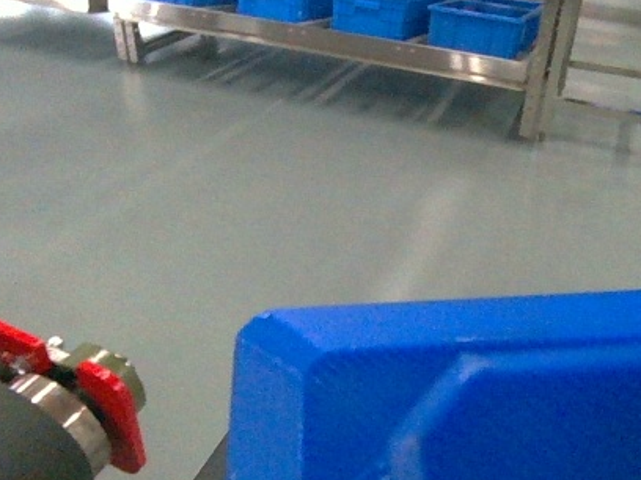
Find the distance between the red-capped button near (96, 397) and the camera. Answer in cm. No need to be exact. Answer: It's roughly 45 cm from the lens.
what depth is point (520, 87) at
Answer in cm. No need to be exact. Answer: 233 cm, roughly.
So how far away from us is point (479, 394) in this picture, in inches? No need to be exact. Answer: 2 in, roughly.
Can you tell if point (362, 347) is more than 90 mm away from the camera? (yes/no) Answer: no
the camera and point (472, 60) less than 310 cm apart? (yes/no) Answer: yes
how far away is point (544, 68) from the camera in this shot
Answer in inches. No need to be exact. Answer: 94 in.
